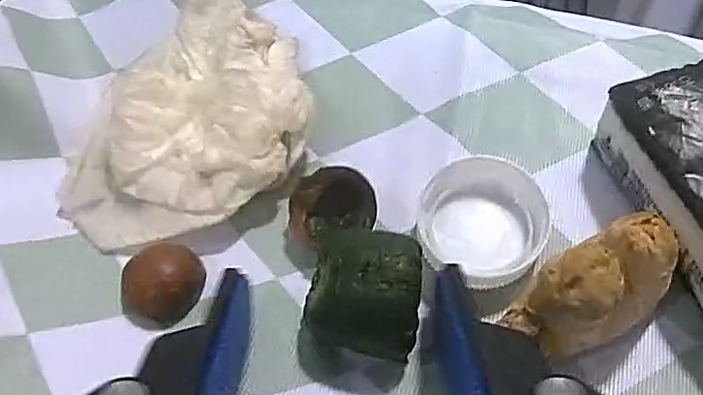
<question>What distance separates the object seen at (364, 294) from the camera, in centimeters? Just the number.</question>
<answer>10.8</answer>
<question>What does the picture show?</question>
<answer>A gripper with blue-lined jaws reaches over a dark green block on a checked tablecloth, with a crumpled pale bag, a white round container and several other items around it.</answer>
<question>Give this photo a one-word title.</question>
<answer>Tabletop</answer>
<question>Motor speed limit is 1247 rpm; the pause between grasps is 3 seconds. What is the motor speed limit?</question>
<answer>The motor speed limit is 1247 rpm.</answer>
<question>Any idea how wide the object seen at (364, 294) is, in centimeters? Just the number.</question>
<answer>2.2</answer>
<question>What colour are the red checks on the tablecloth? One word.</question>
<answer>Green</answer>
